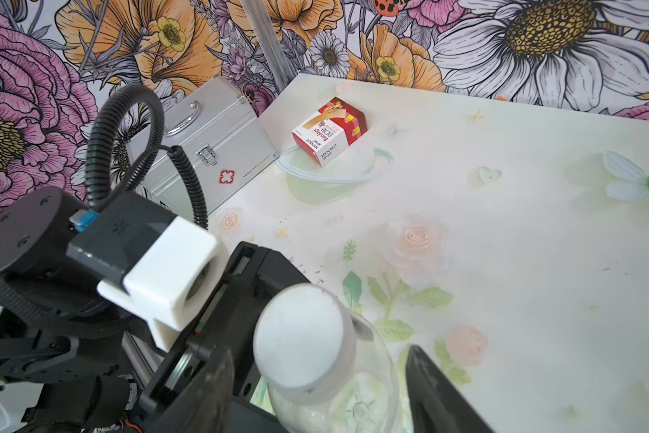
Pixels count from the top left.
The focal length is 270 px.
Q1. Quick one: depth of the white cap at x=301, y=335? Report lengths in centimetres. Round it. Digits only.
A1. 10

